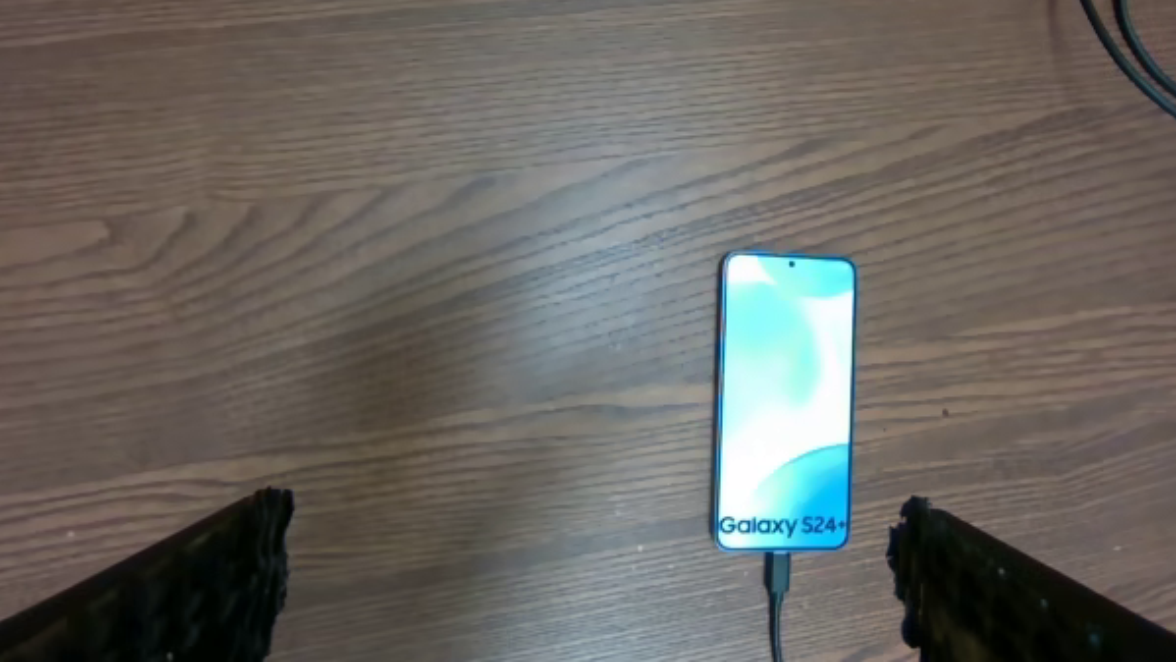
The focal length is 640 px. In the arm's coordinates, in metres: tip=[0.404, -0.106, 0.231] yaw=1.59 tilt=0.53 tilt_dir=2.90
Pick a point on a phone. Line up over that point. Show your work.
Phone: at (786, 291)
Going straight down, the gripper lands at: (532, 399)
Gap right in the picture ≈ 0.133 m
Gap up in the picture ≈ 0.057 m
Picture right, in the arm's axes = (cos(yaw), sin(yaw)) = (cos(1.59), sin(1.59)) = (-0.019, 1.000)
Picture up, in the arm's axes = (-sin(yaw), cos(yaw)) = (-1.000, -0.019)
Move = gap right · picture right + gap up · picture up = 0.133 · (-0.019, 1.000) + 0.057 · (-1.000, -0.019) = (-0.060, 0.132) m
Target = tip + move = (0.404, -0.106) + (-0.060, 0.132) = (0.344, 0.026) m
Length of the move = √((-0.060)² + 0.132²) = 0.145 m
Lined up before the move (within 0.02 m)? 0.145 ≥ 0.02, so no
